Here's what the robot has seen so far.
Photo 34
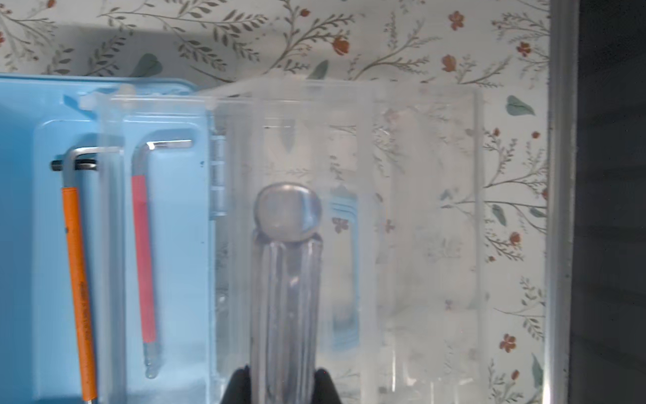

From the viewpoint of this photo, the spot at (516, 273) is 35.0 cm away.
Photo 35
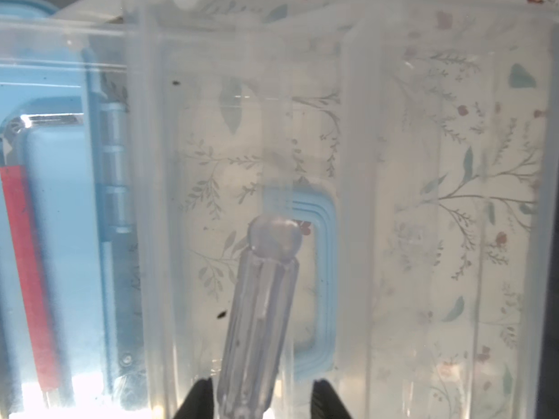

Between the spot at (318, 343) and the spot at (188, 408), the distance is 16.8 cm.
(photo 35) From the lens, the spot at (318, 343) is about 22.8 cm away.
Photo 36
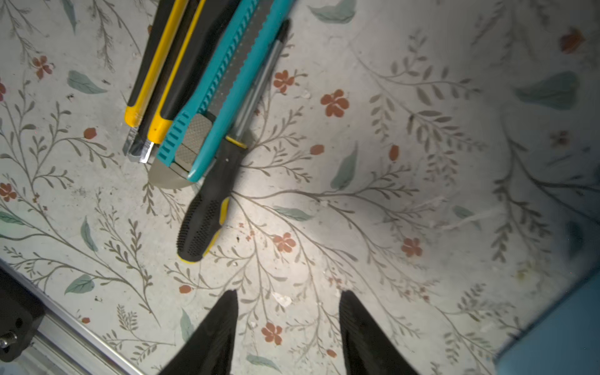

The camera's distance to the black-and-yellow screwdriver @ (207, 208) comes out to 13.4 cm.
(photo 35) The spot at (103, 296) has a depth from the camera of 18.6 cm.
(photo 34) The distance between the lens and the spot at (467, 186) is 33.9 cm.
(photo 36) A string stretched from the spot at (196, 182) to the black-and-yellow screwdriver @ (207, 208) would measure 3.1 cm.
